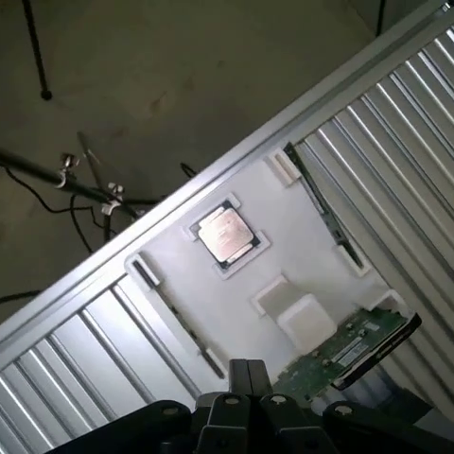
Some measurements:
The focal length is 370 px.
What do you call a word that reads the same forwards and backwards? It is called a palindrome.
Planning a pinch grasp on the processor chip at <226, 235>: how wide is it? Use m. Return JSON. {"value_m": 0.045}
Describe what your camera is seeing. A black gripper is above a ribbed silver metal surface with a white holder containing a processor chip and other computer parts, with a plain floor, cables and a stand in the background.
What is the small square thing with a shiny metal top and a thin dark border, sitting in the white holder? A computer processor
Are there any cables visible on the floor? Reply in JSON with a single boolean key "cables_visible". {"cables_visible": true}
